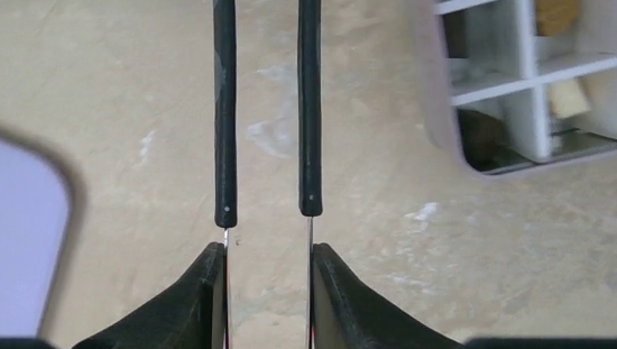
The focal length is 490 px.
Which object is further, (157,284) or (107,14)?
(157,284)

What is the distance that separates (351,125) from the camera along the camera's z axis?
0.309 metres

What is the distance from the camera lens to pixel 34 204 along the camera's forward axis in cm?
31.7

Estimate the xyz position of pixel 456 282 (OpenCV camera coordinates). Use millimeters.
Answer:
(102, 75, 342)

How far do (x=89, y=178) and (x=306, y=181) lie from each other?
0.779 feet

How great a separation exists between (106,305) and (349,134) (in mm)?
215

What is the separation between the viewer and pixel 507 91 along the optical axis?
25.3cm

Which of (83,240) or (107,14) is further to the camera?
(83,240)

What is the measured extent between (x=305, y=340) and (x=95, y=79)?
0.231 meters

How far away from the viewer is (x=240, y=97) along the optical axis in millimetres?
303

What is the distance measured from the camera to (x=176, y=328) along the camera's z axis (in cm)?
7.9

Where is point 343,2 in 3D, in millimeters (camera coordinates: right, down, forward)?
(20, -99, 289)

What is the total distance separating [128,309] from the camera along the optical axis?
346 mm

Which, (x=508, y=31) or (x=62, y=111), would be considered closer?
(x=508, y=31)

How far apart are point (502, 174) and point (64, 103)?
263 mm

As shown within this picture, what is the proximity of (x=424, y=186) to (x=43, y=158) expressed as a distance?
0.819 ft

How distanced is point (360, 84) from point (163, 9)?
126mm

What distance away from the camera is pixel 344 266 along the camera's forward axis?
0.119 meters

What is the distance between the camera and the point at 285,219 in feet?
1.073

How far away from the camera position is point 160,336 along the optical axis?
0.075 meters

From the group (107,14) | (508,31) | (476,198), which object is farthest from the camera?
(476,198)

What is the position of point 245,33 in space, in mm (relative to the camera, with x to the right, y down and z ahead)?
(-38, -84, 292)

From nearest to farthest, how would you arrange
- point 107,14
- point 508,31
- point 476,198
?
point 508,31 → point 107,14 → point 476,198
